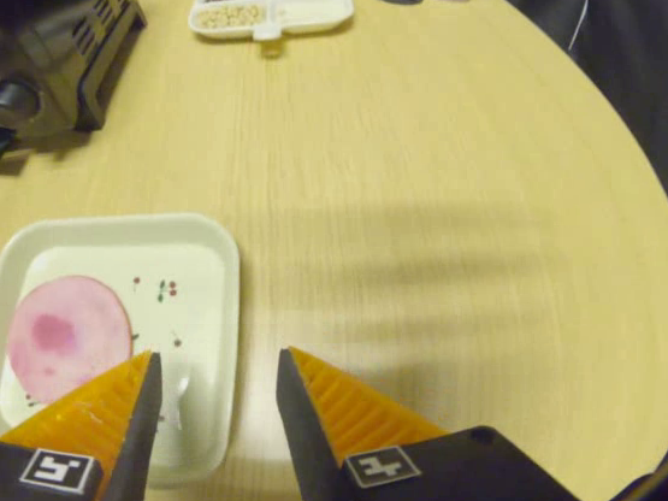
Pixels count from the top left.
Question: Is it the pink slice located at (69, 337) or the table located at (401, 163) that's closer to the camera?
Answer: the pink slice

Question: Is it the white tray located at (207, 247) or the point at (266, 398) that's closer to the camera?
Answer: the point at (266, 398)

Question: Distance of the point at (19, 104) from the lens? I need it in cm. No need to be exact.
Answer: about 16 cm

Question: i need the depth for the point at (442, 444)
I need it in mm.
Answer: about 83 mm

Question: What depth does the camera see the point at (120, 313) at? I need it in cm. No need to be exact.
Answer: about 17 cm

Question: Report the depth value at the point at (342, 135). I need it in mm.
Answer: about 223 mm

